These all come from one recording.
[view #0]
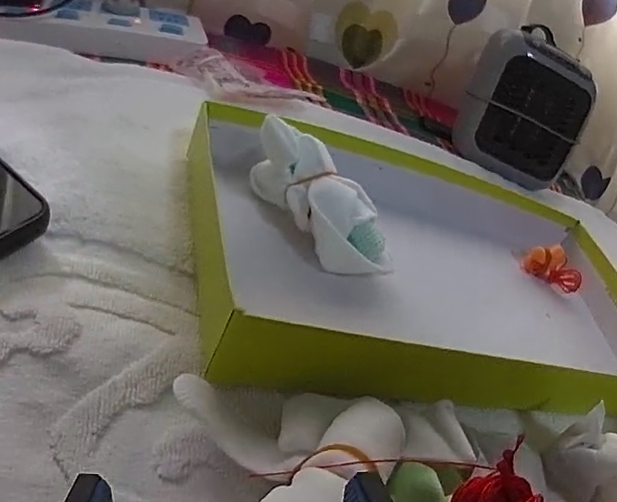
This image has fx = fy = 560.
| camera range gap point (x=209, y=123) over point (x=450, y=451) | 10cm |
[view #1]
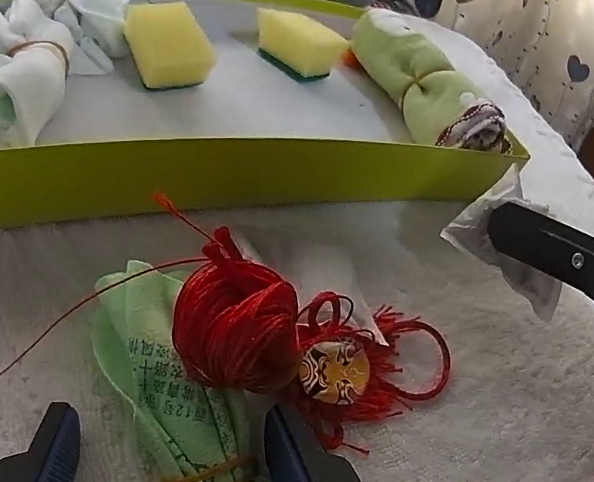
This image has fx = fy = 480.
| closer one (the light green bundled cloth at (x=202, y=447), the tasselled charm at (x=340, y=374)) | the light green bundled cloth |
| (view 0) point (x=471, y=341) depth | 26cm |
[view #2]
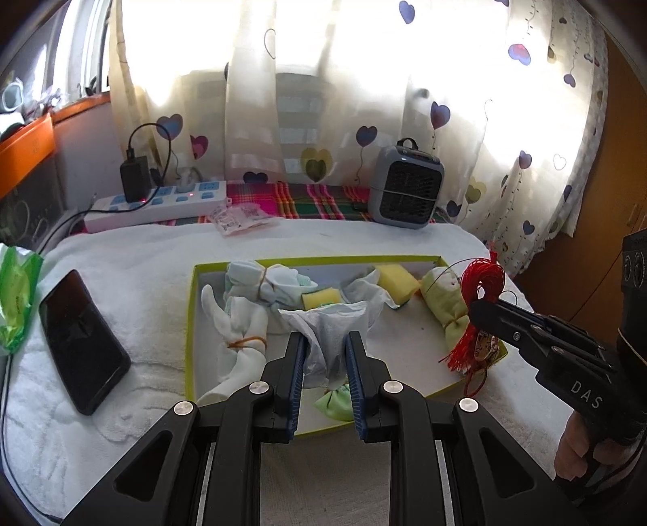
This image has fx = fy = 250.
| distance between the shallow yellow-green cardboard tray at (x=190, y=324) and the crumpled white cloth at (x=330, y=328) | 11cm |
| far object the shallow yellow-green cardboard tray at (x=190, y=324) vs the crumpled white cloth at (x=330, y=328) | the shallow yellow-green cardboard tray |
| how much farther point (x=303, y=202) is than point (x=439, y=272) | 18cm |
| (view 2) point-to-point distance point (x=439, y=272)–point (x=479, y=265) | 10cm |
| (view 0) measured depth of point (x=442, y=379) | 21cm |
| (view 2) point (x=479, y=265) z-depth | 14cm |
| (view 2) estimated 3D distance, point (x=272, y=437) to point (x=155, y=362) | 16cm |
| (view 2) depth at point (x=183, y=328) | 19cm |
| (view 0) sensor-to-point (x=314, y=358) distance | 18cm |
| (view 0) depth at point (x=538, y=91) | 45cm |
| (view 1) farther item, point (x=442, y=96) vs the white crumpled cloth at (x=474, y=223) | point (x=442, y=96) |
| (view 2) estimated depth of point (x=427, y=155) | 34cm |
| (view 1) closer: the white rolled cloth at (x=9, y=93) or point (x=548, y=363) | the white rolled cloth at (x=9, y=93) |
